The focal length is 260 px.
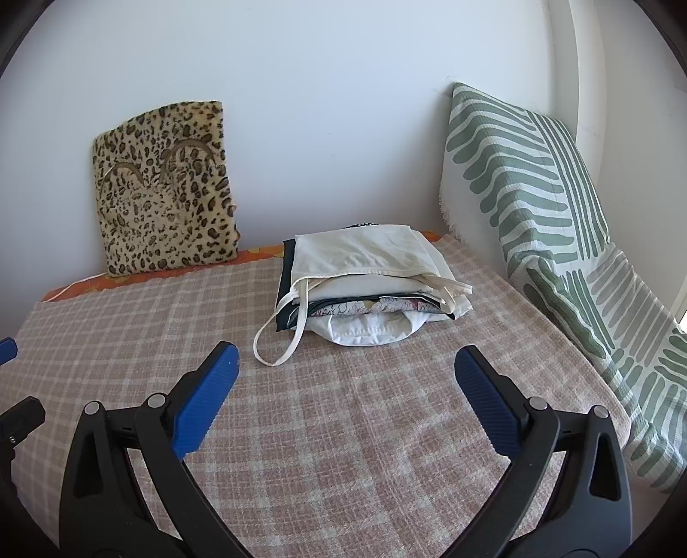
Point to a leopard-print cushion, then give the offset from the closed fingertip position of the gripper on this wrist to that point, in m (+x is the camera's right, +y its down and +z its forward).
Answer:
(165, 189), offset (-0.377, -0.212, 0.316)

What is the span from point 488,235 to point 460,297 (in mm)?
283

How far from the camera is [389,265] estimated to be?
0.377m

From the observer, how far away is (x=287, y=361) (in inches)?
11.96

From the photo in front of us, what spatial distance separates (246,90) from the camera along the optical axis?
0.439 meters

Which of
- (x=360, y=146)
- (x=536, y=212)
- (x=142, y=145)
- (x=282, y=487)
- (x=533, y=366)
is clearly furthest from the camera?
(x=360, y=146)

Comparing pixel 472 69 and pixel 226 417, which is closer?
pixel 226 417

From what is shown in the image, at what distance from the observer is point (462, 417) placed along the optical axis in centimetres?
23.2

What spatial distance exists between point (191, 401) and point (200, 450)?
21.1cm

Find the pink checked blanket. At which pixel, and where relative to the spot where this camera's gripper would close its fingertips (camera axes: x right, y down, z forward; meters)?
[344,429], offset (-0.002, 0.119, 0.100)

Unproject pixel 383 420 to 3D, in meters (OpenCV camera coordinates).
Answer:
(0.039, 0.150, 0.238)

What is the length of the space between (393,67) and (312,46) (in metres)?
0.194

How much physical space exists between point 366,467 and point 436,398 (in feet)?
0.362

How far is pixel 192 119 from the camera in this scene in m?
0.395

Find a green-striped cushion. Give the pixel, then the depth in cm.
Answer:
(528,189), 46.6 cm

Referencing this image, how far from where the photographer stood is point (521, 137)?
49.9 cm

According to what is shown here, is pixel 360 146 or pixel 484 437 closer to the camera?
pixel 484 437

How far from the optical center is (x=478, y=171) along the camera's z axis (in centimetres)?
52.5

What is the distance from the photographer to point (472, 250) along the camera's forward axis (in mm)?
569

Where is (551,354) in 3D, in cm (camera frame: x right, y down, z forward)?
(30.3, 12.0, 28.7)
